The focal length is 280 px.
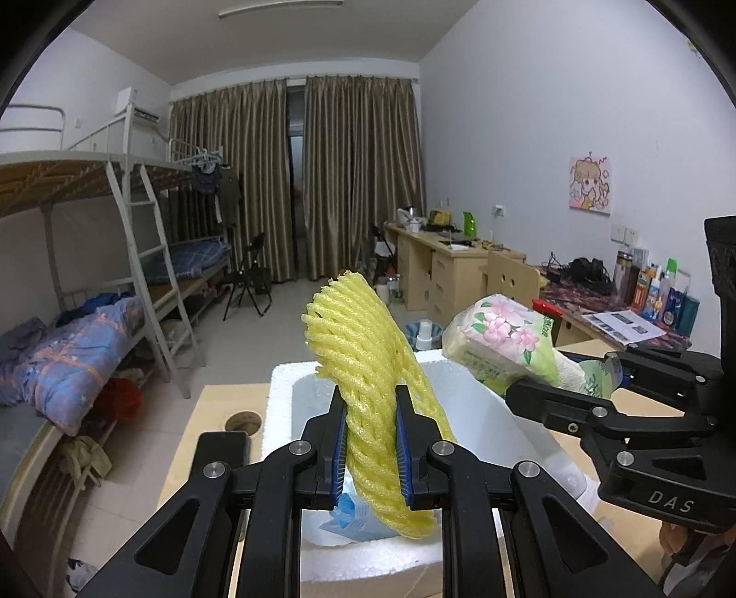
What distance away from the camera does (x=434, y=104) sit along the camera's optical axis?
249.2cm

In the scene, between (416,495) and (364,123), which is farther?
(364,123)

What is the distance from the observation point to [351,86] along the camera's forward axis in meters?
2.582

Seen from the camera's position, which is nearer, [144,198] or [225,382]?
[225,382]

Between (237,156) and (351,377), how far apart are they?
11.867 feet

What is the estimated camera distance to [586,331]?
649 millimetres

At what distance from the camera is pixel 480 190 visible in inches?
80.34

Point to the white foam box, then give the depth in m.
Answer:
(465,381), 0.220 m

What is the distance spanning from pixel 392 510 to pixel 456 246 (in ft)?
5.506

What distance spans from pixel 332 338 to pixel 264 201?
3.458m

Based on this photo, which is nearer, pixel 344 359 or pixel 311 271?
pixel 344 359

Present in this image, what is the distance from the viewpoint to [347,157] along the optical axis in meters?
2.962

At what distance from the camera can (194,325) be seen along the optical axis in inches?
90.80

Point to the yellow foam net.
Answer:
(372, 391)

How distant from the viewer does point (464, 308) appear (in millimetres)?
1664

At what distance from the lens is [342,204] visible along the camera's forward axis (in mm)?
3146

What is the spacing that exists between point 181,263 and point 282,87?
2.410 metres

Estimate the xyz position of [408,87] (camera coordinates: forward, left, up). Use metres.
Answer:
(2.676, -0.495, 2.955)

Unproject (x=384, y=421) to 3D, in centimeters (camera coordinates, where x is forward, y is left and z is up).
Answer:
(9.7, -0.5, -3.6)
